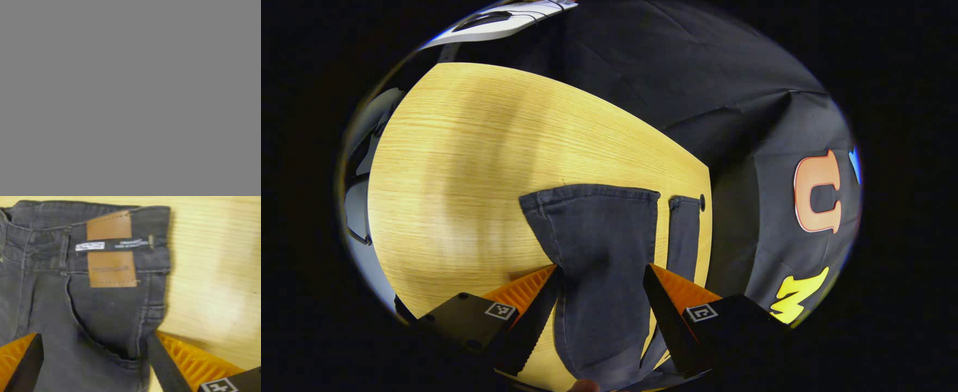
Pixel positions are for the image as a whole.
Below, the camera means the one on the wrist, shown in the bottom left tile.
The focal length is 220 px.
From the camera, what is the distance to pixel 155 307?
6.19 inches

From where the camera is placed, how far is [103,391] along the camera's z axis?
0.18 m

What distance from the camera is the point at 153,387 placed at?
16.4 cm

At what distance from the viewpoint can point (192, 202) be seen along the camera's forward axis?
135 millimetres

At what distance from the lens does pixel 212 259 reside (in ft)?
0.44

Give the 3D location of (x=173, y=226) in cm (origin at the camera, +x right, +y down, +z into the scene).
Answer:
(3.3, -5.4, 14.6)

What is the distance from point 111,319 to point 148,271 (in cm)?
5.6

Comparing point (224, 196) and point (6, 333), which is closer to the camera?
point (224, 196)

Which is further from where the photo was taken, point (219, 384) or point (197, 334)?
point (197, 334)

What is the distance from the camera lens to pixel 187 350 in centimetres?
12.7

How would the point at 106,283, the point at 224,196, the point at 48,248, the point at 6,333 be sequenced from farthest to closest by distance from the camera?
the point at 6,333 → the point at 48,248 → the point at 106,283 → the point at 224,196

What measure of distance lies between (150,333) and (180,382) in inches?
2.54

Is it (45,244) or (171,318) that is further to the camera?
(45,244)

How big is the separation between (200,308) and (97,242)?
0.10 m

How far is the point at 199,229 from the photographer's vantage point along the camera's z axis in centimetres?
13.6

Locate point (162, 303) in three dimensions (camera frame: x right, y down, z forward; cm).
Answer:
(2.3, 0.9, 15.5)

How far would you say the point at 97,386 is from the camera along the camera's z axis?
18.6 centimetres

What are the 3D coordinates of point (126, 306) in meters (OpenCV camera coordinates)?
(-0.003, 0.012, 0.169)

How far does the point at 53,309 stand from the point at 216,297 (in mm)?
157

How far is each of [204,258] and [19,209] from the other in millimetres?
236

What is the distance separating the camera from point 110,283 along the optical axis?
0.17 metres

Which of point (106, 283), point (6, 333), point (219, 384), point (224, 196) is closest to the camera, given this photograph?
point (219, 384)

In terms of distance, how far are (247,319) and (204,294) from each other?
1.48 inches
